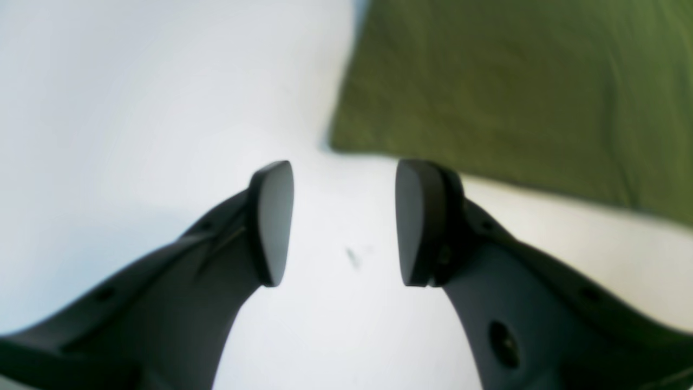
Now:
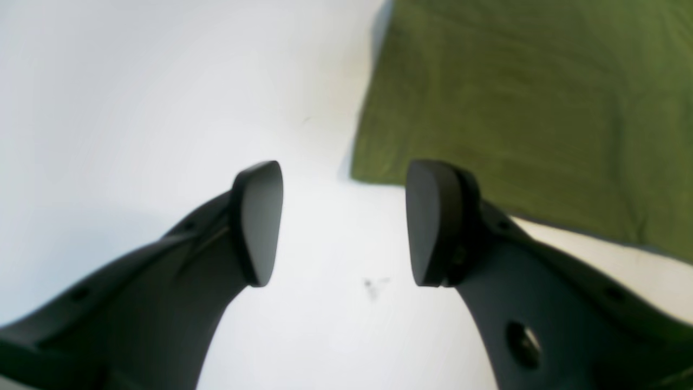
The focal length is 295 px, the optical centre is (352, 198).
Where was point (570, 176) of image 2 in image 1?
[560, 143]
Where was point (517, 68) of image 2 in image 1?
[504, 35]
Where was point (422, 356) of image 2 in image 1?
[409, 325]
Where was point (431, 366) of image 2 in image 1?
[419, 335]
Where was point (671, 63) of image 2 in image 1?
[664, 27]
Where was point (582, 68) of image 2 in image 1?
[572, 34]
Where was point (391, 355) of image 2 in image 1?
[378, 325]
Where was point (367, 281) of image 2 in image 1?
[352, 252]
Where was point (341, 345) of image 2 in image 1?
[327, 316]
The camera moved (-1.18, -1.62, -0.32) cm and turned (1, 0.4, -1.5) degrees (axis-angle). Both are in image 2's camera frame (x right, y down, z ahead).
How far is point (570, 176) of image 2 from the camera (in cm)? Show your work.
In image 1: (560, 143)
Lens distortion: small
Without the rotation = (560, 143) rotated by (-1, -0.4, 1.5) degrees = (558, 154)
Parallax in y = 154 - 176 = -22 px
Pixels from centre = 154 - 198 = -44 px
Depth = (focal length * move down - pixels from centre * move ahead) / parallax = (295 * (-1.62) - (-44) * (-0.32)) / (-22) = (-477.9 - 14.08) / (-22) = -491.98 / (-22) = 22.4 cm
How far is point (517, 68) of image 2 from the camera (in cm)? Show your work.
In image 1: (504, 35)
Lens distortion: small
Without the rotation = (504, 35) rotated by (-1, -0.4, 1.5) degrees = (504, 46)
Parallax in y = 46 - 68 = -22 px
Pixels from centre = 46 - 198 = -152 px
Depth = (focal length * move down - pixels from centre * move ahead) / parallax = (295 * (-1.62) - (-152) * (-0.32)) / (-22) = (-477.9 - 48.64) / (-22) = -526.54 / (-22) = 23.9 cm
